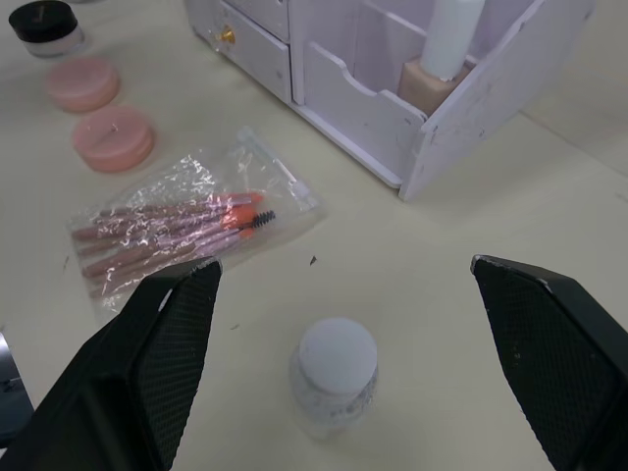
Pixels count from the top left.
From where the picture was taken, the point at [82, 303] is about 22.8 cm away.
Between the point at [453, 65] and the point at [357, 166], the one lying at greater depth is the point at [357, 166].
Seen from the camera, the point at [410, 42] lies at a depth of 25.4 cm.
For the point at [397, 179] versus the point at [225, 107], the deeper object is the point at [225, 107].
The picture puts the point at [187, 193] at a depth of 27.4 cm.
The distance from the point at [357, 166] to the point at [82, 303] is 20.3 cm.
